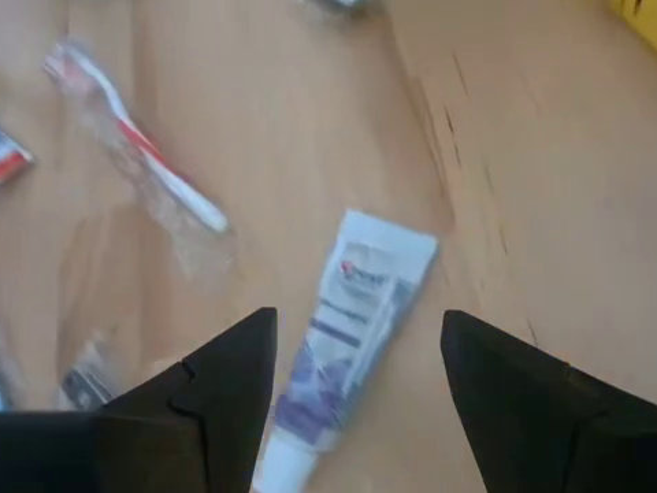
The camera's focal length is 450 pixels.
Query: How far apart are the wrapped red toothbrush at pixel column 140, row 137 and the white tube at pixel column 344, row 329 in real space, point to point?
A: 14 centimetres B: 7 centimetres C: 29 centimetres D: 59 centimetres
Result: A
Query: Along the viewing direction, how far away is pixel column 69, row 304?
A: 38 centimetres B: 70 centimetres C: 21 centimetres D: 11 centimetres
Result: C
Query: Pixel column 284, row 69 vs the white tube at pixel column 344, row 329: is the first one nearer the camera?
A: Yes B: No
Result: B
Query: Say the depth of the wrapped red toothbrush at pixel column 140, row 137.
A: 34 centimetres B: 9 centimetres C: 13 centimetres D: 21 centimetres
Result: D
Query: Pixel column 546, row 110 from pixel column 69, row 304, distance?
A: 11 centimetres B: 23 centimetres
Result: B
